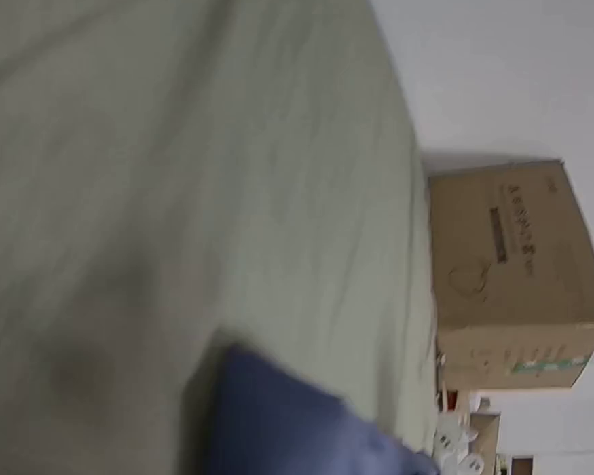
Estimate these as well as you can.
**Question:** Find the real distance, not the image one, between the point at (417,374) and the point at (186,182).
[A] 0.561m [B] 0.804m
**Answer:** [A]

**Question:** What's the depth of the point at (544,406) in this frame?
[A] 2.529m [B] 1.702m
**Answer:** [A]

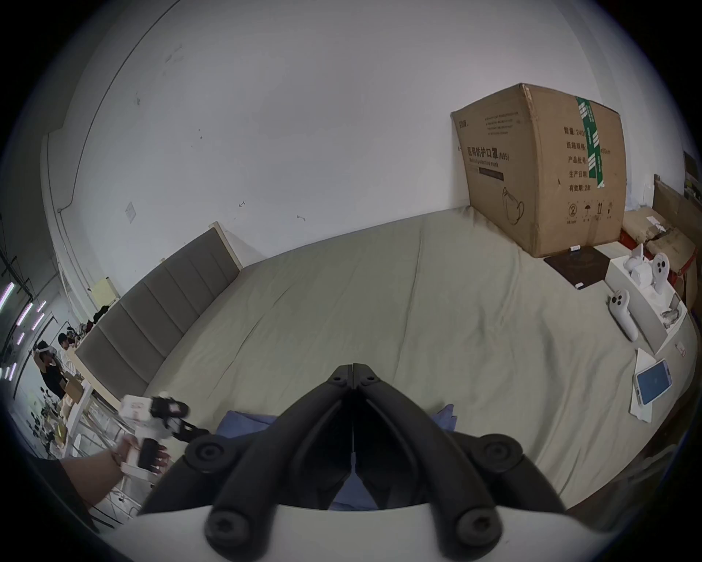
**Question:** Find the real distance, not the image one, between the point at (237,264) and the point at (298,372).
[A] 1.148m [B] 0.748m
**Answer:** [A]

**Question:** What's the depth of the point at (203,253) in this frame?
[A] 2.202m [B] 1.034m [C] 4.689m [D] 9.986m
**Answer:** [B]

